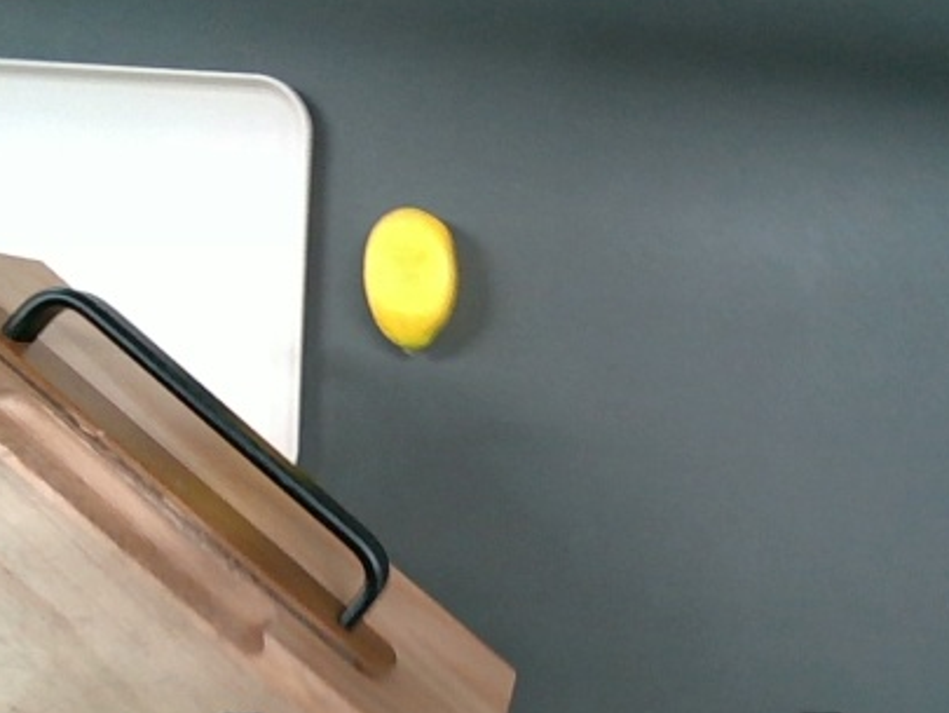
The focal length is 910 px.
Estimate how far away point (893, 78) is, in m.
0.565
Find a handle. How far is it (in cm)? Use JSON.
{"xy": [280, 477], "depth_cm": 26.9}
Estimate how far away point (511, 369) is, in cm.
58.6
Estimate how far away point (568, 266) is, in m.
0.579
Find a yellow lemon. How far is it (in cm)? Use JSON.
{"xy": [411, 277], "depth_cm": 53.9}
